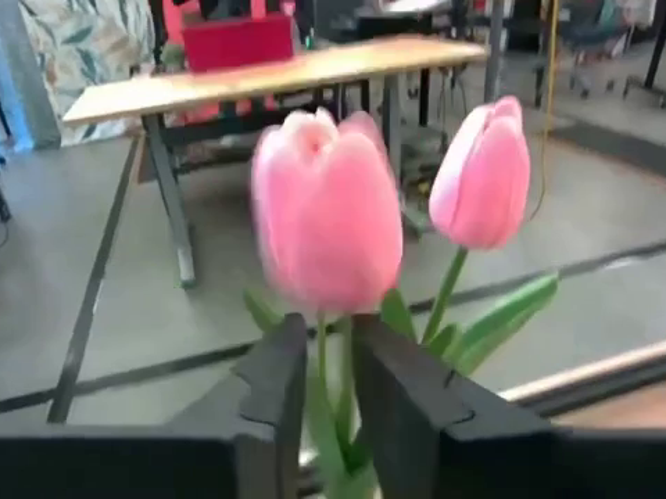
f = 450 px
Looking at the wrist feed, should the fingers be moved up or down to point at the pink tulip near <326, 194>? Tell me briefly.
Looks like up.
